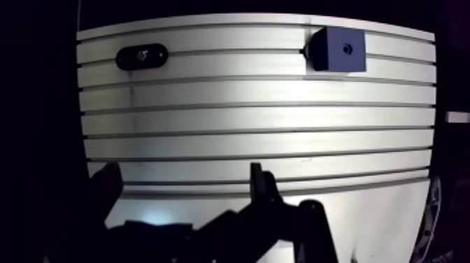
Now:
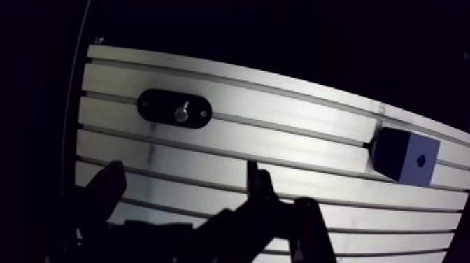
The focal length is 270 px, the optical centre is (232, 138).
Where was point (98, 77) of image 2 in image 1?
[87, 51]
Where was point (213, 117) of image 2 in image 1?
[170, 55]
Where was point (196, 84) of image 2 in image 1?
[153, 36]
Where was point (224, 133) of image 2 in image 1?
[181, 65]
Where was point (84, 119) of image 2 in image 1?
[82, 84]
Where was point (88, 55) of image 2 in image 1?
[77, 39]
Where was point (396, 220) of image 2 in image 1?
[358, 116]
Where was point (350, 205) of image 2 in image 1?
[304, 106]
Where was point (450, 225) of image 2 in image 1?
[425, 122]
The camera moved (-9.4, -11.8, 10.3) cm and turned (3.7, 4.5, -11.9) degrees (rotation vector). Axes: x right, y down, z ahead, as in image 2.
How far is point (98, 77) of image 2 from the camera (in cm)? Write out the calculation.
In image 1: (87, 51)
Lens distortion: too large to triangulate
Depth: about 35.1 cm
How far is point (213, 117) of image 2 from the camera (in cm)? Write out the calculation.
In image 1: (170, 55)
Lens distortion: too large to triangulate
Depth: about 37.6 cm
